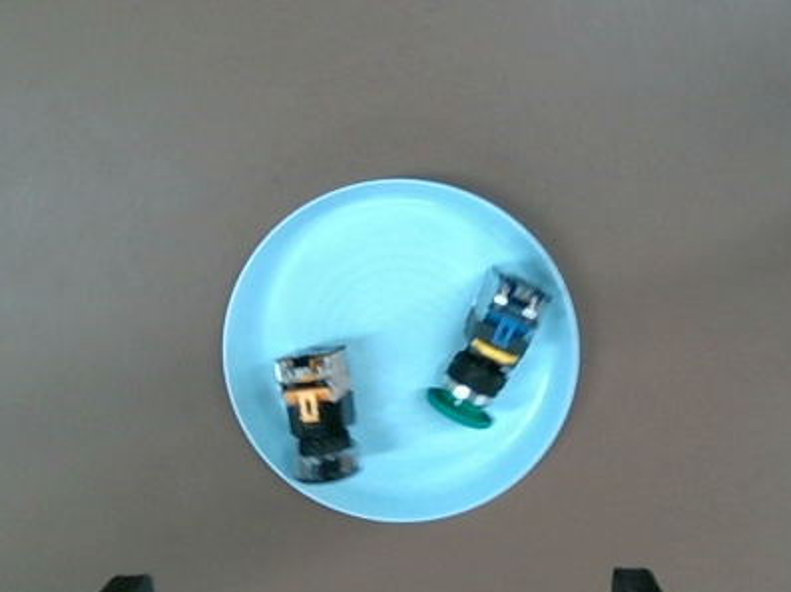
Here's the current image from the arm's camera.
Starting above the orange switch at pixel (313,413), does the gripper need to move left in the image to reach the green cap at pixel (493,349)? no
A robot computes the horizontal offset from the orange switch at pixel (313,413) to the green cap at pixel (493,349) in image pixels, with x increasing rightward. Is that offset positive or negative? positive
